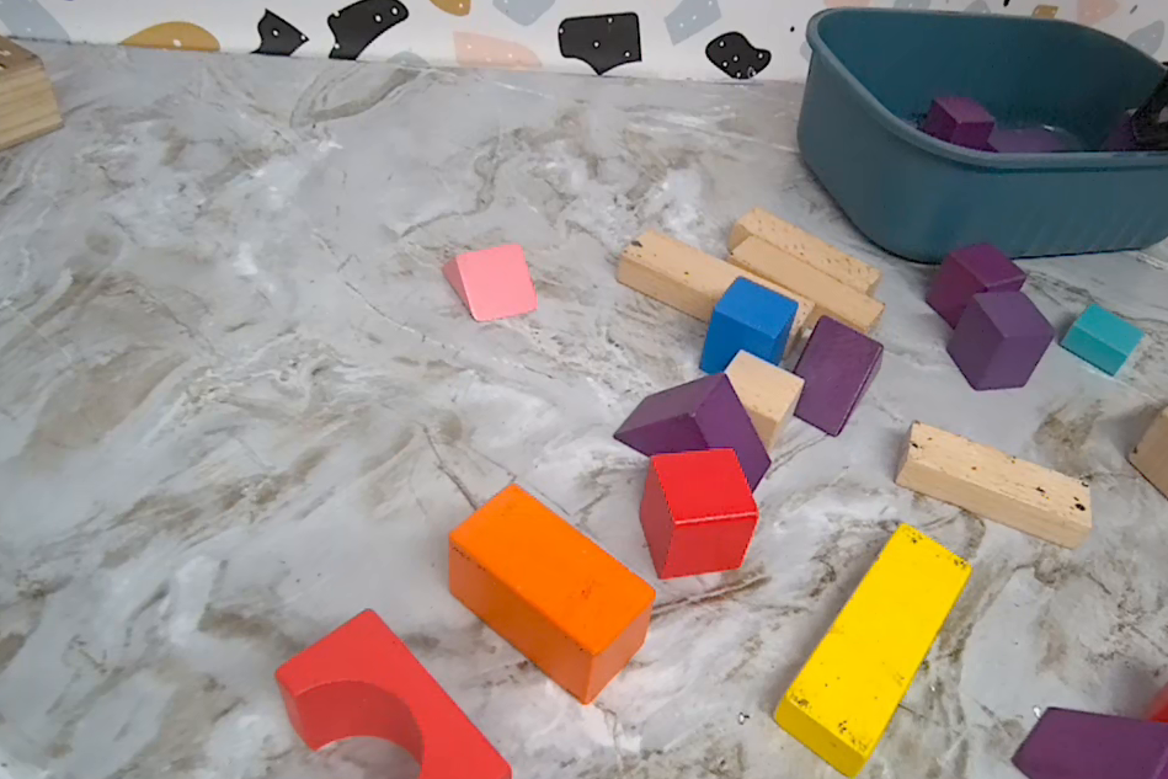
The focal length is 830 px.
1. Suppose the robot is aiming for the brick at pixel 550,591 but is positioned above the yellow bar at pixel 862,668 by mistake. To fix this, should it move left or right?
Left
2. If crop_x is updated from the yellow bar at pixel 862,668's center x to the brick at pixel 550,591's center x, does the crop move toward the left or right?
Left
